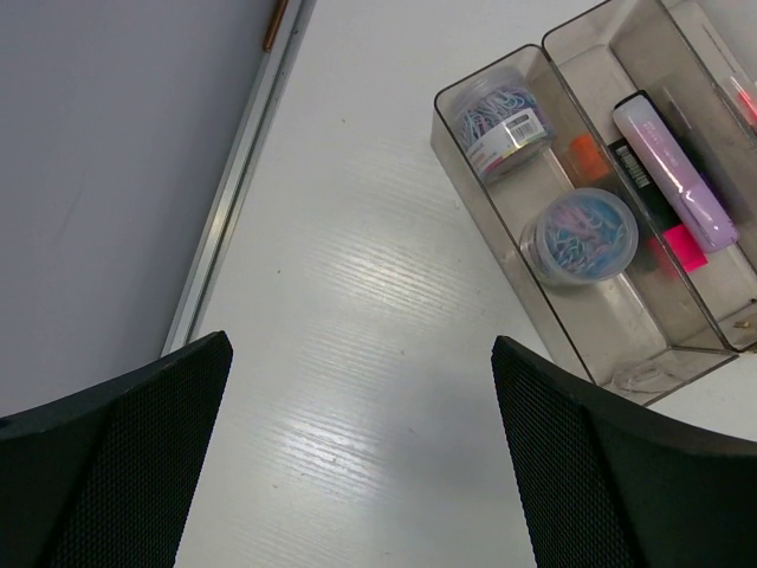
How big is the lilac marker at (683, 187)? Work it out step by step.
Physical size ≈ 12.1 cm
Opposite edges: (623, 100), (724, 246)
Size in the image = √((724 - 623)² + (246 - 100)²) = 178 px
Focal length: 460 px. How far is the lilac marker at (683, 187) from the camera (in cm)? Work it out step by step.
Depth = focal length · physical size / size in the image = 460 · 12.1 / 178 = 31.3 cm
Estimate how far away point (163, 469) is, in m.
0.106
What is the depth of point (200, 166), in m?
0.359
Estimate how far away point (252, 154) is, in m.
0.363
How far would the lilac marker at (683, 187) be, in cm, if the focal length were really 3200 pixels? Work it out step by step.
Depth = focal length · physical size / size in the image = 3200 · 12.1 / 178 = 217.5 cm
